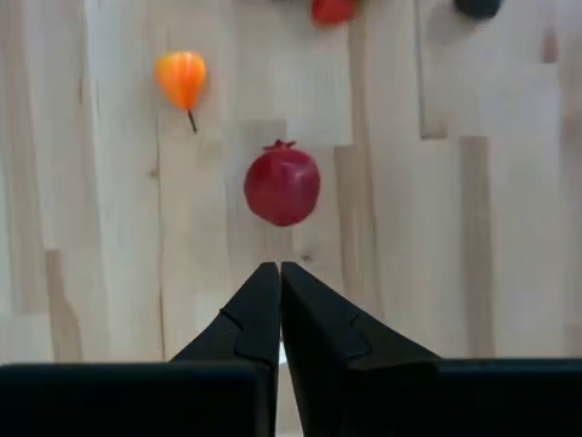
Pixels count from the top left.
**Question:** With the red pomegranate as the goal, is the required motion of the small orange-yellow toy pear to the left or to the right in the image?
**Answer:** right

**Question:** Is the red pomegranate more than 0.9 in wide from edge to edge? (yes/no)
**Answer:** yes

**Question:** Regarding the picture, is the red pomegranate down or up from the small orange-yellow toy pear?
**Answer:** down

